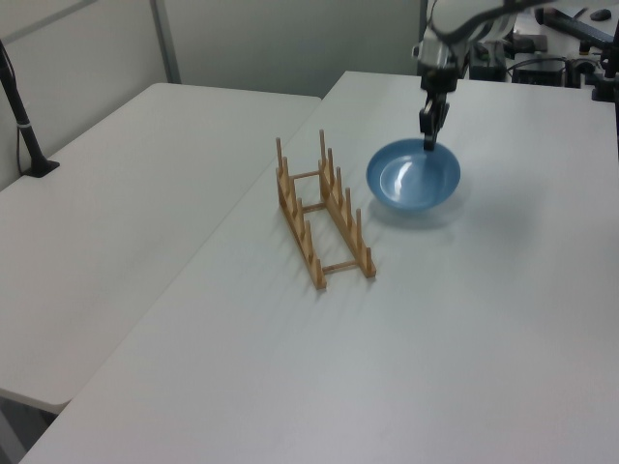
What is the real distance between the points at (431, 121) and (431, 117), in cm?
1.0
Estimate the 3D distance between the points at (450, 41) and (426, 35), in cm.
13.9
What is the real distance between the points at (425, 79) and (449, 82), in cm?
5.0
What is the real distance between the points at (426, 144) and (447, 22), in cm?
30.0
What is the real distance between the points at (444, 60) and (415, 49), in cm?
10.8
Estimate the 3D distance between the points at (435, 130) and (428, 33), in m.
0.203
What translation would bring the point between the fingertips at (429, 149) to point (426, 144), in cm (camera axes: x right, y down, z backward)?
-1.2, -0.8, 1.7
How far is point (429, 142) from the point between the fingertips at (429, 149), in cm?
2.6
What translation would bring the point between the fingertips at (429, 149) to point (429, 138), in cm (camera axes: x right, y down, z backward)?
-0.5, -2.0, 2.6
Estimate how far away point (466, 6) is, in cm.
102.7
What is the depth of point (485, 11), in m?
1.011
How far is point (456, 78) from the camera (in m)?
1.225
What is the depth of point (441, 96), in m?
1.252
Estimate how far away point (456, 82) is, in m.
1.230
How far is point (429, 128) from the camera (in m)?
1.259
